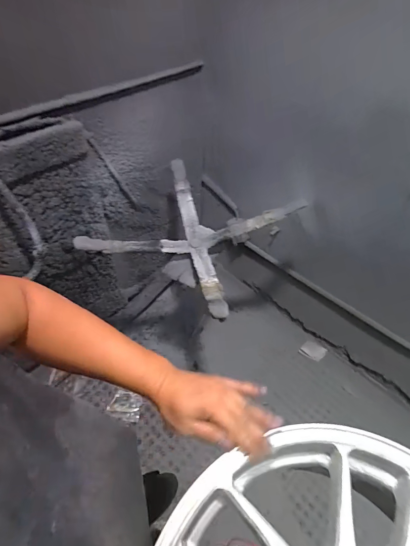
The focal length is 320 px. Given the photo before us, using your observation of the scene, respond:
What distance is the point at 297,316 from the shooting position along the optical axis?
168.9 cm

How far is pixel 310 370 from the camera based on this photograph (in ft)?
5.377

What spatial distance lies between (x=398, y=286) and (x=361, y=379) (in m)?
0.569

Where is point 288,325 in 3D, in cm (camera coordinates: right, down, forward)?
(44.0, 27.9, 171.5)

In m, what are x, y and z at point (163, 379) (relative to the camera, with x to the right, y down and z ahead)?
(-0.056, 0.144, 0.439)

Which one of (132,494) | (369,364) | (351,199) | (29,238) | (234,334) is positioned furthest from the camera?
(234,334)

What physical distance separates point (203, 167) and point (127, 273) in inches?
24.66

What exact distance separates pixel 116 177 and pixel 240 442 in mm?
1052

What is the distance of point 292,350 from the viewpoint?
1.650 metres

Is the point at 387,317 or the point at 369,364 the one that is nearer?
the point at 387,317

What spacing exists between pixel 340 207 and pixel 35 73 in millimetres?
1053

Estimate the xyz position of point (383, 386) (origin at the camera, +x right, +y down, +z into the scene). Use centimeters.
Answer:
(82.6, 52.9, 150.6)

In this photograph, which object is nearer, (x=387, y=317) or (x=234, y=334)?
(x=387, y=317)

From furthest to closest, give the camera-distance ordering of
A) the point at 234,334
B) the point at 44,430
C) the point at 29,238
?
the point at 234,334 > the point at 29,238 > the point at 44,430

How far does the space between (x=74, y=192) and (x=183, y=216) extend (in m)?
0.372

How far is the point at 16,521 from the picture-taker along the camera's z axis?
203mm

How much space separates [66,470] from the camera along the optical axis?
0.282m

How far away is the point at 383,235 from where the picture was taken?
1171mm

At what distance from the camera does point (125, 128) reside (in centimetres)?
111.4

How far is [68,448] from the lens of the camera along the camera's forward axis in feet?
0.997

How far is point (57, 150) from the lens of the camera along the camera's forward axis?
947mm

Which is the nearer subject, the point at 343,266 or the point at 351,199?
the point at 351,199

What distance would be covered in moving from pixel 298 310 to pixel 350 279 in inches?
14.11
